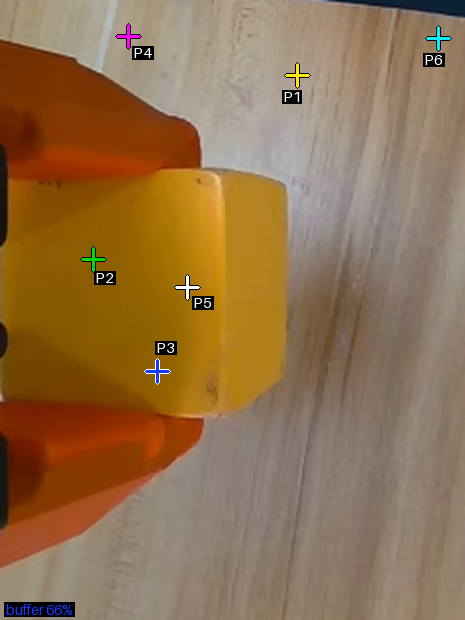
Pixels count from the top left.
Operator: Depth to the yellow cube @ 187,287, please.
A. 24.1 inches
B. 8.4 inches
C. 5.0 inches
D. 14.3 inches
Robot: C. 5.0 inches
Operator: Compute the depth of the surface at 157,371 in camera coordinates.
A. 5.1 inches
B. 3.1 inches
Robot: A. 5.1 inches
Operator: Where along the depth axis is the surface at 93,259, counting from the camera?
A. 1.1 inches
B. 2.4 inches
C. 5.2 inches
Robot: C. 5.2 inches
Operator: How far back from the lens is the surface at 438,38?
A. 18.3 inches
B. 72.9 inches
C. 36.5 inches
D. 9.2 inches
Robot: D. 9.2 inches
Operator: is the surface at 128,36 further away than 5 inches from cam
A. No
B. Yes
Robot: B. Yes
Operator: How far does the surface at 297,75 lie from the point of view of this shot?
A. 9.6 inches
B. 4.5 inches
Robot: A. 9.6 inches
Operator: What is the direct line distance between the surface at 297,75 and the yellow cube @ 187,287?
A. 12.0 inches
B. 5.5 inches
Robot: B. 5.5 inches
